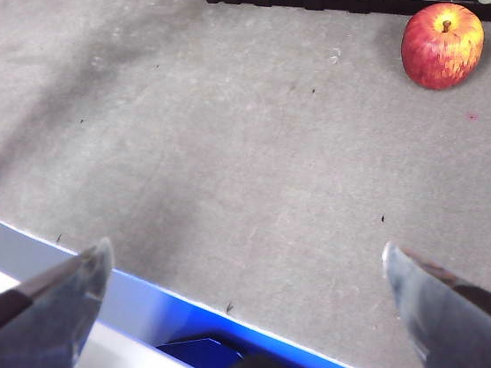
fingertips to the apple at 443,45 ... 0.31m
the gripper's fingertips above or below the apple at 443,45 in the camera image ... below
